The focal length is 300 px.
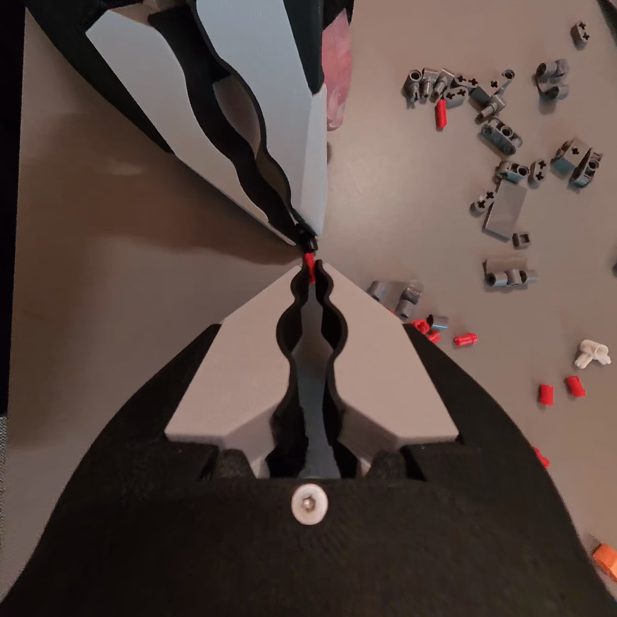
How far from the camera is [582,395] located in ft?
0.50

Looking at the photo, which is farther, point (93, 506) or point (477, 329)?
point (477, 329)

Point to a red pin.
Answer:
(310, 260)

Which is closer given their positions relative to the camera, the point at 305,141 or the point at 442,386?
the point at 442,386

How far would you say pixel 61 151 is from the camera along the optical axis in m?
0.15

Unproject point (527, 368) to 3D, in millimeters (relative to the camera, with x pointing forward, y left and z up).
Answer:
(159, -114, -31)

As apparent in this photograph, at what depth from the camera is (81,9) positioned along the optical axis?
0.286ft

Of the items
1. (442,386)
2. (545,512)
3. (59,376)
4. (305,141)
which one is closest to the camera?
(545,512)

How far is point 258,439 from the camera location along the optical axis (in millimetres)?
70

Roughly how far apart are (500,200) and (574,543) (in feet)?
0.54

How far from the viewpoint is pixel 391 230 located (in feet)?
0.53

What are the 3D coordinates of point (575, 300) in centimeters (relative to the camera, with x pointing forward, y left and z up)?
(16.4, -14.6, 0.5)

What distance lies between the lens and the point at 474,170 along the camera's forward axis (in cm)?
16.8

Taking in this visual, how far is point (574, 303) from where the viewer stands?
16.4 centimetres

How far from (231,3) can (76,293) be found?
0.444 ft

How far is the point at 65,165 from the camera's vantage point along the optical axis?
0.498 ft

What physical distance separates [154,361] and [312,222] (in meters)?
0.10

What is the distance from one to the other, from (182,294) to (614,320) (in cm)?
23.1
